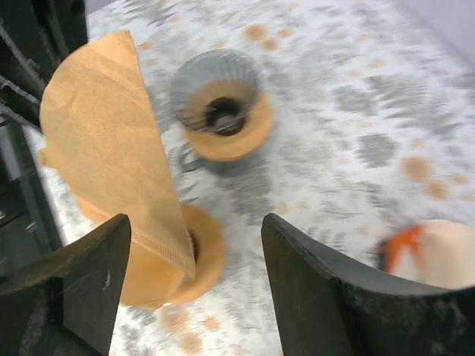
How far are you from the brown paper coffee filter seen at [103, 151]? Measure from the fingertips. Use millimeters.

54 mm

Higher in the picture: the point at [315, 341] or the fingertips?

the fingertips

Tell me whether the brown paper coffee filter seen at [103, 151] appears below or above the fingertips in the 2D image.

above

